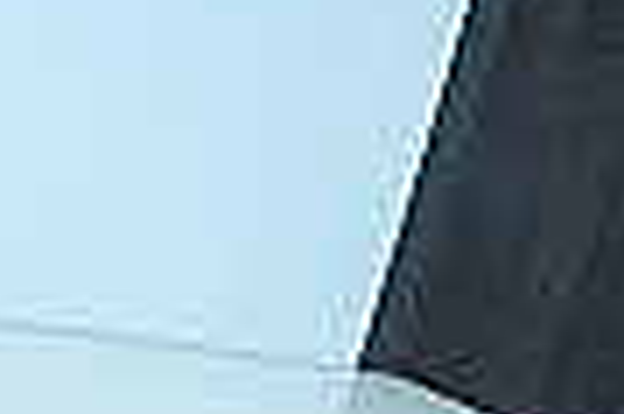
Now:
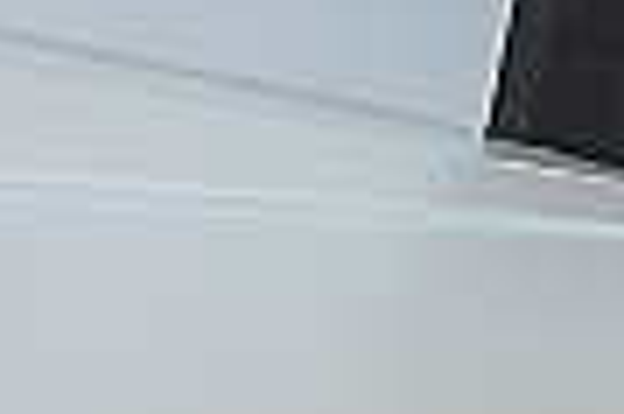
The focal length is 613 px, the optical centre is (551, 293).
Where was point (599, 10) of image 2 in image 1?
[471, 264]
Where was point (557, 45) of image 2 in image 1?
[432, 288]
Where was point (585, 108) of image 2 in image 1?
[453, 349]
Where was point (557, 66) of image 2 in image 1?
[431, 307]
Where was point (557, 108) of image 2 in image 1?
[428, 345]
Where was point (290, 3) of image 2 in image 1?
[165, 254]
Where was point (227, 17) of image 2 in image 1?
[95, 268]
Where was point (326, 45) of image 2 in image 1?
[197, 291]
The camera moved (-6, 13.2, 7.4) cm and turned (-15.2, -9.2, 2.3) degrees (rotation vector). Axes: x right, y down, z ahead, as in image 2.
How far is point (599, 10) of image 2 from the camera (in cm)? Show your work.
In image 1: (471, 264)
Lens distortion: small
Corrected for the turn = (471, 264) rotated by (15.2, 9.2, -2.3) degrees = (564, 97)
Shift in y = 97 - 10 = 87 px
Pixels from centre = 97 - 293 = -196 px
Depth = (focal length * move down - pixels from centre * move ahead) / shift = (613 * 13.2 - (-196) * 7.4) / 87 = (8091.6 - (-1450.4)) / 87 = 9542 / 87 = 109.7 cm
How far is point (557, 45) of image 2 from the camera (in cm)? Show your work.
In image 1: (432, 288)
Lens distortion: small
Corrected for the turn = (432, 288) rotated by (15.2, 9.2, -2.3) degrees = (526, 125)
Shift in y = 125 - 45 = 80 px
Pixels from centre = 125 - 293 = -168 px
Depth = (focal length * move down - pixels from centre * move ahead) / shift = (613 * 13.2 - (-168) * 7.4) / 80 = (8091.6 - (-1243.2)) / 80 = 9334.8 / 80 = 116.7 cm
